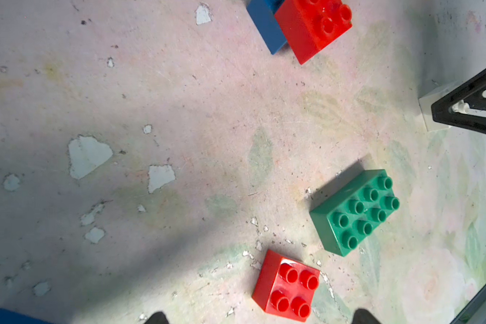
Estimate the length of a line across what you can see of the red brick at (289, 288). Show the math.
Actual size ~ 3.6 cm
Edges: (258, 278), (313, 297)
Size in the image = sqrt((313 - 258)**2 + (297 - 278)**2) = 58 px
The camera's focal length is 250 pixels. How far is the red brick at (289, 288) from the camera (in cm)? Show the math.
Depth = focal length * actual size / size in the image = 250 * 3.6 / 58 = 15.5 cm
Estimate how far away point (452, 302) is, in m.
0.248
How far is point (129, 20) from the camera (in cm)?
12.9
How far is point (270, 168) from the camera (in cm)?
16.2
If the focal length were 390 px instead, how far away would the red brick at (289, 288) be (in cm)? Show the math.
Depth = focal length * actual size / size in the image = 390 * 3.6 / 58 = 24.2 cm
